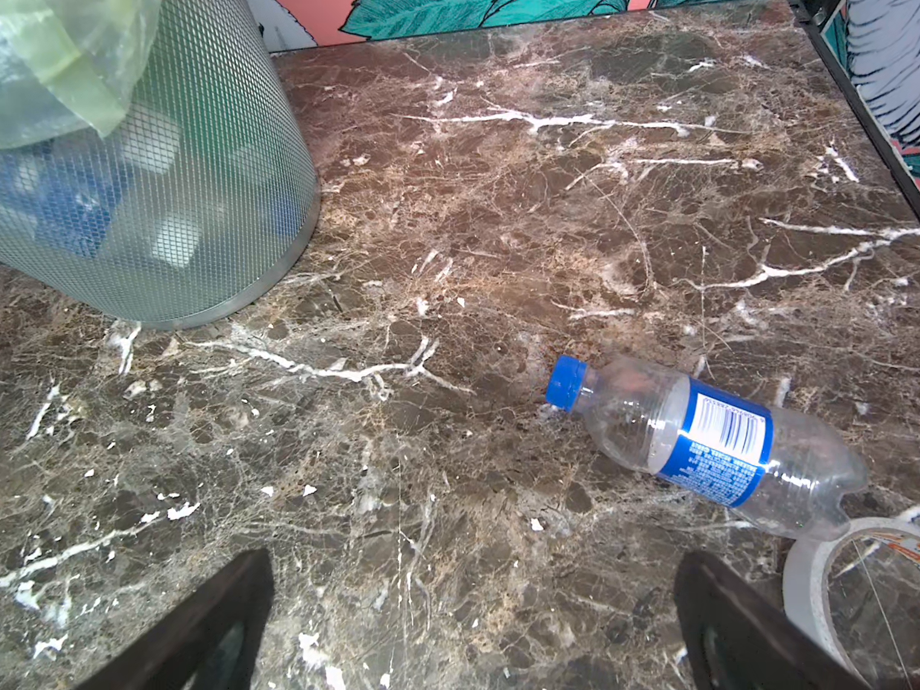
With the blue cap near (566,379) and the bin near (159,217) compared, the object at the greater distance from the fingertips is the bin.
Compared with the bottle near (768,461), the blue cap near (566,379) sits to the left in the photo.
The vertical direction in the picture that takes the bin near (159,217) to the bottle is down.
